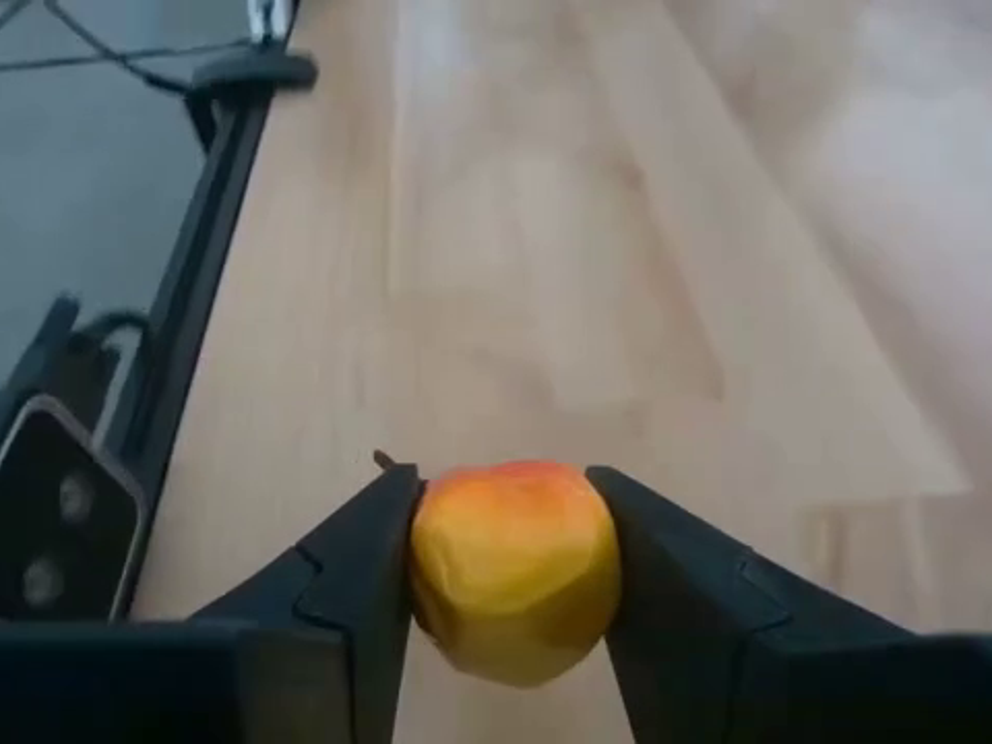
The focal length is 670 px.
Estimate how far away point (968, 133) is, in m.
0.241
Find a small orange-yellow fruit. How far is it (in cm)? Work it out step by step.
Position in the image: (513, 538)
Edge pixels: (514, 463), (514, 685)
Span in the image = 685 − 463 = 222 px
True span ≈ 2.9 cm
Depth = focal length × true span ÷ span in the image = 670 × 2.9 ÷ 222 = 8.8 cm
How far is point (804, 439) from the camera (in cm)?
16.4
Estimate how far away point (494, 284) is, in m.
0.212
